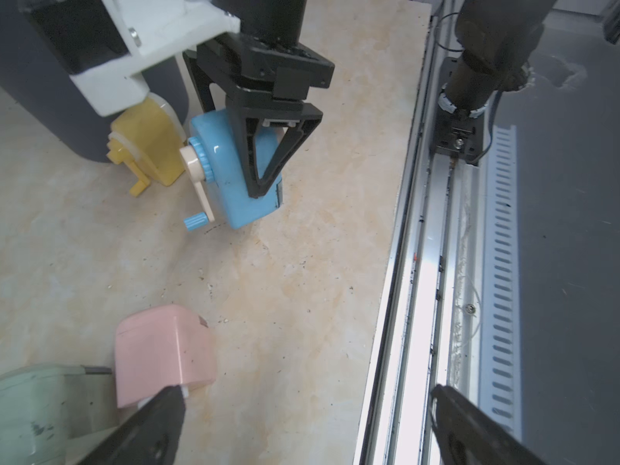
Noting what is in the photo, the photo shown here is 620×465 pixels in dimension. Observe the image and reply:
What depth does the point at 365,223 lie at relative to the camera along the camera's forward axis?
0.330m

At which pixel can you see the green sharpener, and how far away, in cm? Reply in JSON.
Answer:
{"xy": [31, 406], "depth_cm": 16.1}

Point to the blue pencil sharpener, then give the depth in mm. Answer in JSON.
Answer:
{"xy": [229, 181], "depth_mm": 199}

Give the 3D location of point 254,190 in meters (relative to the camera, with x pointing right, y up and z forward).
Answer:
(-0.045, 0.030, 0.209)

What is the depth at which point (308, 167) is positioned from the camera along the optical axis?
0.364 meters

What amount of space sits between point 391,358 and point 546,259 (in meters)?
0.221

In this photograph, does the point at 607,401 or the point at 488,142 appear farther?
the point at 488,142

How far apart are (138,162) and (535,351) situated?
0.473 m

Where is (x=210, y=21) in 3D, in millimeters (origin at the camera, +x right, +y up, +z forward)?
(-51, 100, 137)

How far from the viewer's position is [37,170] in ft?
1.121

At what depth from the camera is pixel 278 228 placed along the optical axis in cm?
32.0

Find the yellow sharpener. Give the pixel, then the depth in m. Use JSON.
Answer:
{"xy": [152, 148], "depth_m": 0.295}

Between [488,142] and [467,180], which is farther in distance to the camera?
[488,142]

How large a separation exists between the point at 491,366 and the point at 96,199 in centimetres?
48.9

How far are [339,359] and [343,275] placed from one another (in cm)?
8.3

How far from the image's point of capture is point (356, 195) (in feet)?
1.139

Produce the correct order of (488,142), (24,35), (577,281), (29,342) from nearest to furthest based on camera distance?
(24,35) → (29,342) → (577,281) → (488,142)

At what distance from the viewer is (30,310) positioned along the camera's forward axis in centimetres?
26.3

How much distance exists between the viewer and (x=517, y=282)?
0.301 metres

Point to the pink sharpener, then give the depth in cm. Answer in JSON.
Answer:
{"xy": [164, 353], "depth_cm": 18.5}

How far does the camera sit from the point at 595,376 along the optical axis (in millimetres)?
260
